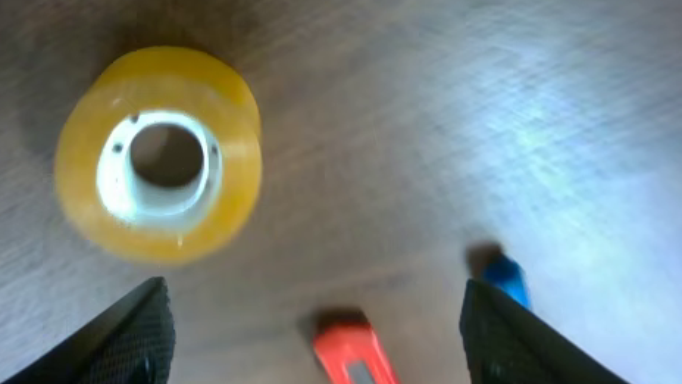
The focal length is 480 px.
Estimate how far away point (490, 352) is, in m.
0.08
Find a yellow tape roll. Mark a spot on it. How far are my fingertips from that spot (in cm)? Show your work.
Where the fingertips would meet: at (319, 301), depth ≈ 9.5 cm
Yellow tape roll: at (166, 86), depth ≈ 10.8 cm
Forward = object depth - fingertip depth = 10.8 - 9.5 = 1.3 cm
Right of the fingertips ≈ -3.5 cm
Down from the fingertips ≈ -4.4 cm
Total distance = √(forward² + right² + down²) = √(1.3² + (-3.5)² + (-4.4)²) = 5.8 cm
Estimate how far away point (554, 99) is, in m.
0.14
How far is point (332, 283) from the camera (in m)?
0.17
